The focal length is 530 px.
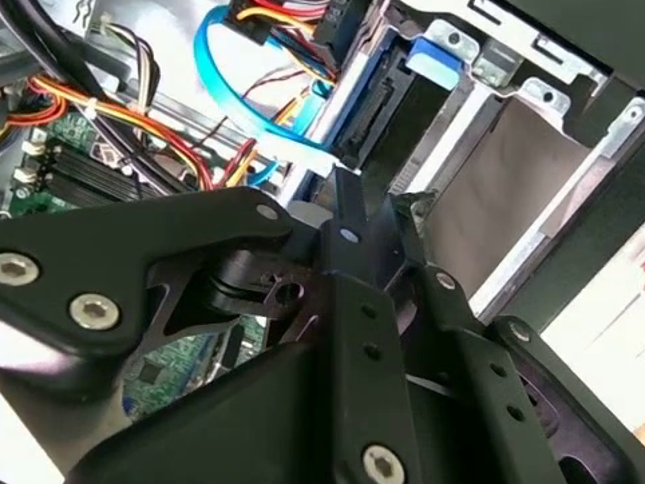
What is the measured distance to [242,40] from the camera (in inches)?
12.40

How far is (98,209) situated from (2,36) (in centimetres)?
22.5

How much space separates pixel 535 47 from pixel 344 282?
101 millimetres

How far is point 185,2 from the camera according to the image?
30.7cm

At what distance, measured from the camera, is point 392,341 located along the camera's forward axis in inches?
3.44

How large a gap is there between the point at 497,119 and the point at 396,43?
6.52 inches

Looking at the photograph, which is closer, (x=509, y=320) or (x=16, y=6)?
(x=509, y=320)

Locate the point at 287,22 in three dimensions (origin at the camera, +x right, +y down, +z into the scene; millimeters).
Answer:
(-10, -63, 152)

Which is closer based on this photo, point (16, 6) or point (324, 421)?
point (324, 421)

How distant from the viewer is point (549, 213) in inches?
6.98

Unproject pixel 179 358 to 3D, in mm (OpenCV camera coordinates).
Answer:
(-111, 91, 413)

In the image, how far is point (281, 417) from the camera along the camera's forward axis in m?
0.07

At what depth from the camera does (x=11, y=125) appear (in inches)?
12.57

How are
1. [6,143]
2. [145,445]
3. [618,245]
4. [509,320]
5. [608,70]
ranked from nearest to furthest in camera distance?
[145,445]
[509,320]
[608,70]
[618,245]
[6,143]

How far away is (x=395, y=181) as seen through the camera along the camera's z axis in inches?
7.45

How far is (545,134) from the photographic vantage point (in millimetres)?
240

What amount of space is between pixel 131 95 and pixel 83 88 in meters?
0.10

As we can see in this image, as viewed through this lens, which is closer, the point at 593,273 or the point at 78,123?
the point at 593,273

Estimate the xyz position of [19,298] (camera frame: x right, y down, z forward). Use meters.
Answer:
(-0.038, 0.007, 0.067)

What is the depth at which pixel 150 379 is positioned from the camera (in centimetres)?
42.3

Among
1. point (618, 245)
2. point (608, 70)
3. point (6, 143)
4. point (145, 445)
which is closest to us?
point (145, 445)

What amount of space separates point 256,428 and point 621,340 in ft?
1.36
